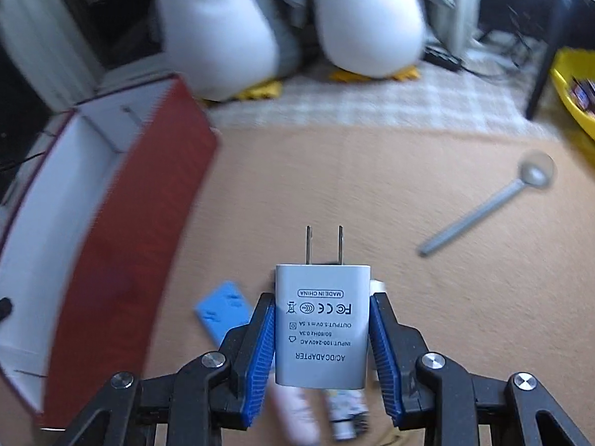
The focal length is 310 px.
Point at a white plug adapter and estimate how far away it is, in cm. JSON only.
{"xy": [322, 302], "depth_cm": 10.2}
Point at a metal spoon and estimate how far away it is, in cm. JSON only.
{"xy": [535, 172], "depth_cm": 24.3}
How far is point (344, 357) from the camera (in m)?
0.097
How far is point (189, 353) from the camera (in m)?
0.220
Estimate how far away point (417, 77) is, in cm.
33.3
